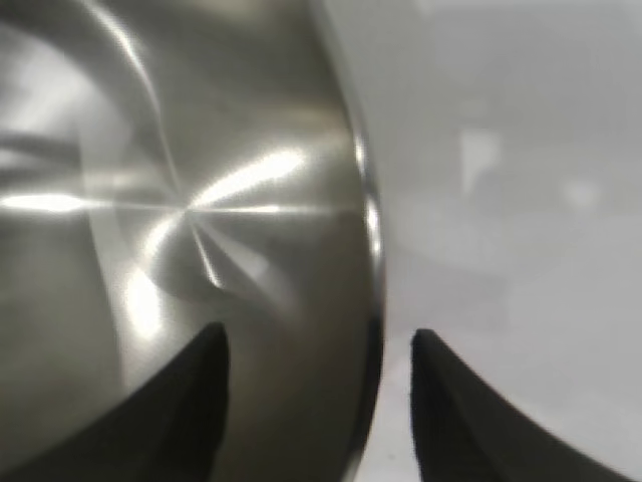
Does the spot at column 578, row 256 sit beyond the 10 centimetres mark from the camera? Yes.
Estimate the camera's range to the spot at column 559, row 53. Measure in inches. Somewhere near 6.6 inches.
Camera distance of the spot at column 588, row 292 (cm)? It's about 17.4 centimetres away.
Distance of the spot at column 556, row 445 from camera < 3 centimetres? No.
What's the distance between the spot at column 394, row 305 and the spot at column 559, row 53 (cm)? Around 10.5 centimetres, point to point.
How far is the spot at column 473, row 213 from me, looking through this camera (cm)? 18.5 centimetres.
